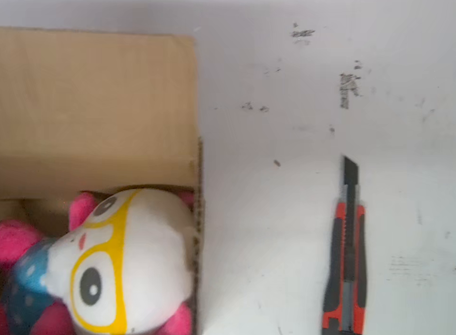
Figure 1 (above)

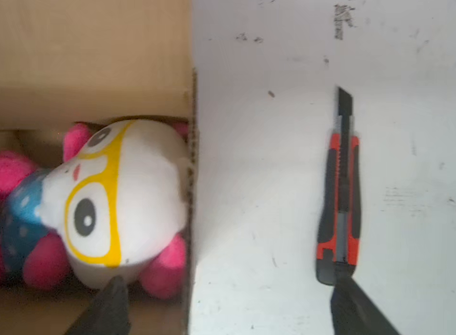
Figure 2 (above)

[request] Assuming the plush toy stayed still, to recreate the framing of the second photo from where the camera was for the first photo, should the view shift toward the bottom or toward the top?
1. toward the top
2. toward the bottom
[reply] 2
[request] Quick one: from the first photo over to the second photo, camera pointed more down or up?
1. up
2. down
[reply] 2
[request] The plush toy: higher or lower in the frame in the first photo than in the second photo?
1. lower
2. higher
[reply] 1
